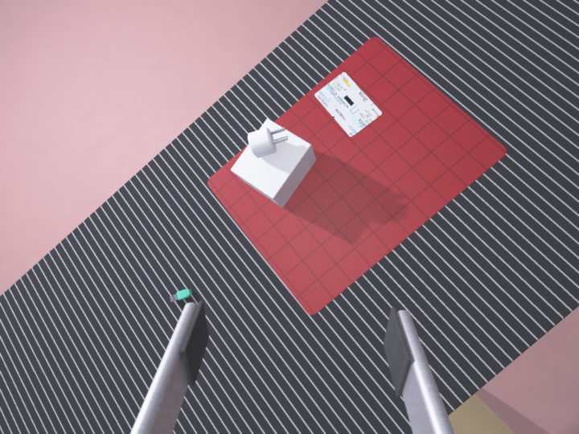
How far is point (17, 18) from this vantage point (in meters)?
1.805

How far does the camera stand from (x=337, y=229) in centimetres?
43.2

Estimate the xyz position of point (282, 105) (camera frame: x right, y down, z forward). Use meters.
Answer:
(-0.010, -0.163, 0.480)

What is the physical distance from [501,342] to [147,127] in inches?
61.00

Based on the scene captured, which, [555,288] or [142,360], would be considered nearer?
[555,288]

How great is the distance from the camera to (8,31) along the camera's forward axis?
180.0 cm

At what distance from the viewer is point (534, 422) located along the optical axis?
1030 mm

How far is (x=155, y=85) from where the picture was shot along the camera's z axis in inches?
60.77

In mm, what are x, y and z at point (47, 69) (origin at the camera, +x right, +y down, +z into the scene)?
(-1252, -762, 1695)

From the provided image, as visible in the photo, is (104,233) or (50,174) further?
(50,174)

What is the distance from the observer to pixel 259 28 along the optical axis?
58.57 inches

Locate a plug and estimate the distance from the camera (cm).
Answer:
(264, 141), 37.9 cm

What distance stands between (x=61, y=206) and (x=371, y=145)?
1.594 metres

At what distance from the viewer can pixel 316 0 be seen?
145.6 centimetres

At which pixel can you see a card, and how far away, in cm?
(347,104), 45.9 cm

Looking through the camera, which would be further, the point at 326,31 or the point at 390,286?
the point at 326,31

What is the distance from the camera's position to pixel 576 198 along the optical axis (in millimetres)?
385

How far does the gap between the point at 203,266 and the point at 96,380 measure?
0.219 meters

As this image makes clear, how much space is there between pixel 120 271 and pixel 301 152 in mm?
319

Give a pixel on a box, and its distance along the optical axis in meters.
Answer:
(277, 166), 0.404 meters
